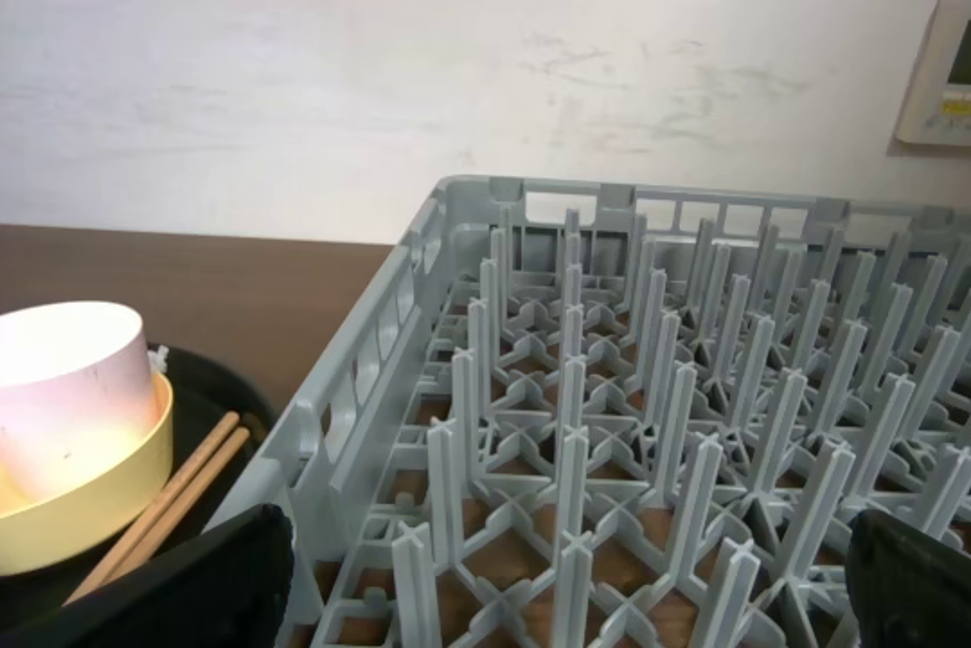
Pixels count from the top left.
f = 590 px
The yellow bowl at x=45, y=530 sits 28 cm from the gripper's fingertips.
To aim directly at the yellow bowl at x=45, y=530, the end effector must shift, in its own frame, down.
